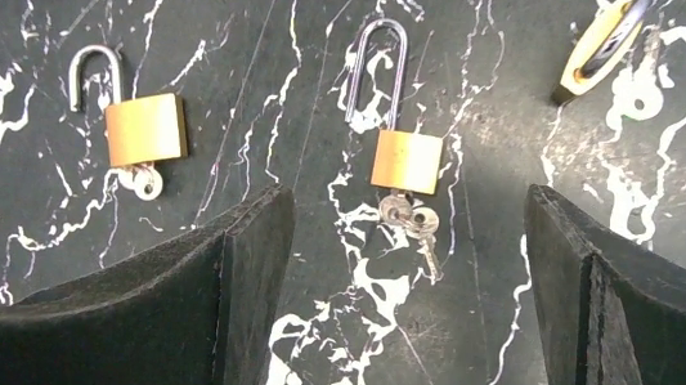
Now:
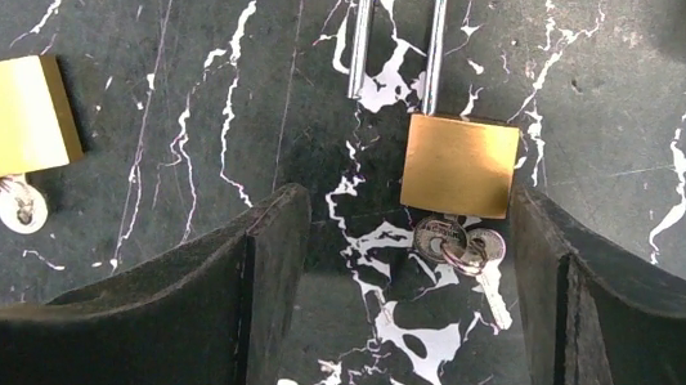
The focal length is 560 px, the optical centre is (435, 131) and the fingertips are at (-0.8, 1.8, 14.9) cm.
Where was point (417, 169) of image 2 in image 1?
[381, 162]
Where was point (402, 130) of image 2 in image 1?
[375, 142]
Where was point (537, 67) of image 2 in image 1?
[457, 107]
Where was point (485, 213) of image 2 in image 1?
[420, 189]
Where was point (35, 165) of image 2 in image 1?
[160, 155]
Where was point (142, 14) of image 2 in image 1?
[232, 75]
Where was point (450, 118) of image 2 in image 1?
[402, 132]
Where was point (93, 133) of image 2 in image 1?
[194, 143]
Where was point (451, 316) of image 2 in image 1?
[403, 270]
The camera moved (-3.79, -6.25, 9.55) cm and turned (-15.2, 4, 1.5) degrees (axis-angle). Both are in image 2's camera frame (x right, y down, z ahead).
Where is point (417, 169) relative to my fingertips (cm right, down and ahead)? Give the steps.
Same point in image 1: (381, 162)
Lens distortion: small
Corrected for the turn = (381, 162) rotated by (15.2, -4, -1.5) degrees = (338, 13)
Shift in y = 13 - 169 = -156 px
Pixels from centre = 13 - 131 = -118 px
Depth = (focal length * move down - pixels from centre * move ahead) / shift = (560 * (-6.25) - (-118) * 9.55) / (-156) = (-3500 - (-1126.9)) / (-156) = -2373.1 / (-156) = 15.2 cm
Right of the camera = (x - centre x) * depth / focal length = (417 - 435) * 15.2 / 560 = -0.5 cm
Down from the camera = (y - centre y) * depth / focal length = (169 - 131) * 15.2 / 560 = 1.0 cm
From the fingertips = (right, down, depth) - fingertips = (-0.5, 1.0, 15.2) - (-0.8, 1.8, 14.9) = (0.3, -0.8, 0.3) cm
If I closed now, would that point be between the fingertips? maybe
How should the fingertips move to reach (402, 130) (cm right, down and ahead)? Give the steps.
Same point in image 1: (375, 142)
Lens distortion: small
Corrected for the turn = (375, 142) rotated by (15.2, -4, -1.5) degrees = (331, -8)
Shift in y = -8 - 130 = -138 px
Pixels from centre = -8 - 131 = -139 px
Depth = (focal length * move down - pixels from centre * move ahead) / shift = (560 * (-6.25) - (-139) * 9.55) / (-138) = (-3500 - (-1327.45)) / (-138) = -2172.55 / (-138) = 15.7 cm
Right of the camera = (x - centre x) * depth / focal length = (402 - 435) * 15.7 / 560 = -0.9 cm
Down from the camera = (y - centre y) * depth / focal length = (130 - 131) * 15.7 / 560 = 0.0 cm
From the fingertips = (right, down, depth) - fingertips = (-0.9, 0.0, 15.7) - (-0.8, 1.8, 14.9) = (-0.1, -1.8, 0.8) cm
If I closed now, would that point be between the fingertips? no
